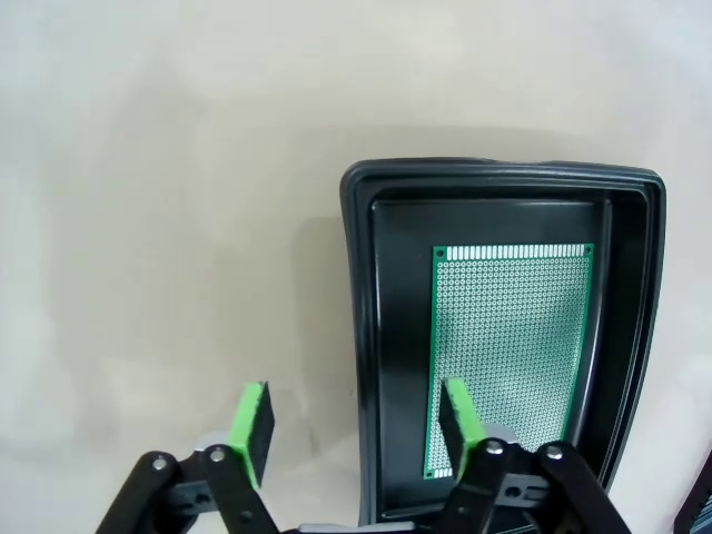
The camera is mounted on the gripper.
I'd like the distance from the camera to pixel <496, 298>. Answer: about 16.7 centimetres
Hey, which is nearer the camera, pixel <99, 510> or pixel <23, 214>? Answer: pixel <23, 214>
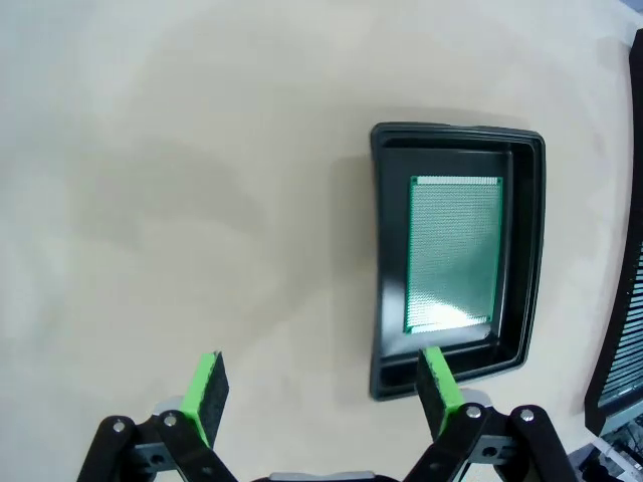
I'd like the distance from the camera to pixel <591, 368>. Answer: about 32.7 centimetres
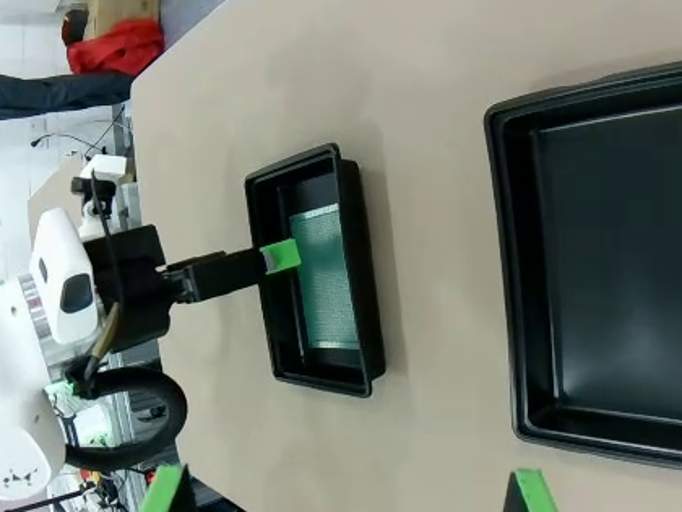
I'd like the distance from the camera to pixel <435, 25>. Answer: about 36.6 centimetres
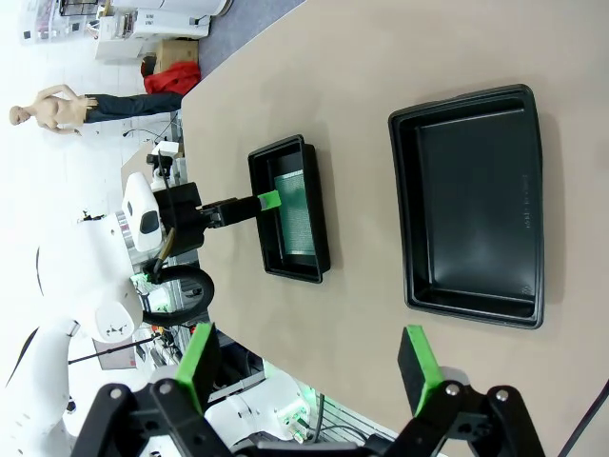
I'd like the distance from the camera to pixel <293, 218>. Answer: about 49.6 centimetres
